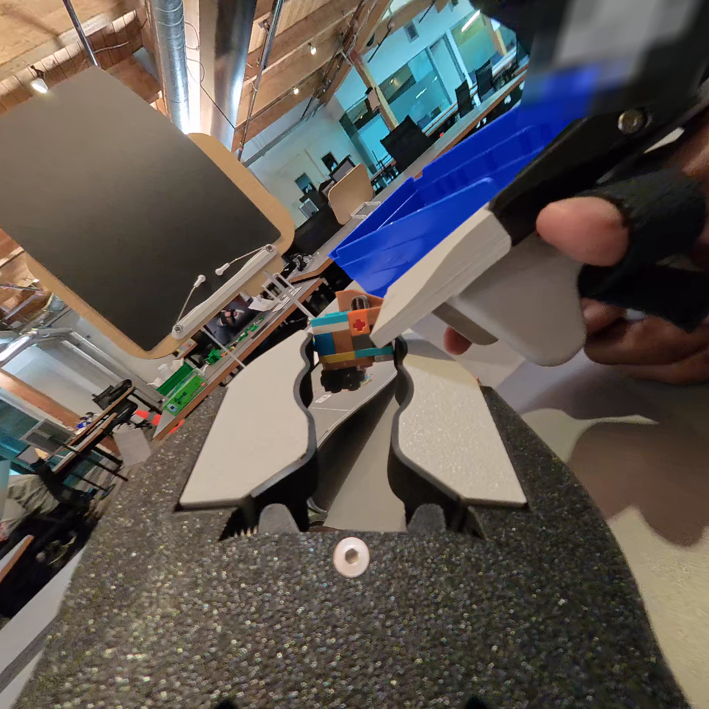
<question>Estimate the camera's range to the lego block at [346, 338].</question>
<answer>0.124 metres</answer>
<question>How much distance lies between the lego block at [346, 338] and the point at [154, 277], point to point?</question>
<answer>0.459 metres</answer>
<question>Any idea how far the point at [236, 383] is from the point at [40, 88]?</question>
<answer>4.549 metres</answer>
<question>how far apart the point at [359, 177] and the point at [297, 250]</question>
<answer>0.849 metres</answer>
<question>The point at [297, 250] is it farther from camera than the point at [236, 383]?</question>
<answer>yes</answer>
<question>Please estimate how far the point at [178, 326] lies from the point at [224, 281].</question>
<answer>0.101 metres</answer>
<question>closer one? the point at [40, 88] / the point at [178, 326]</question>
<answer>the point at [178, 326]</answer>
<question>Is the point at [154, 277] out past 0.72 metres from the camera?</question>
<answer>no</answer>
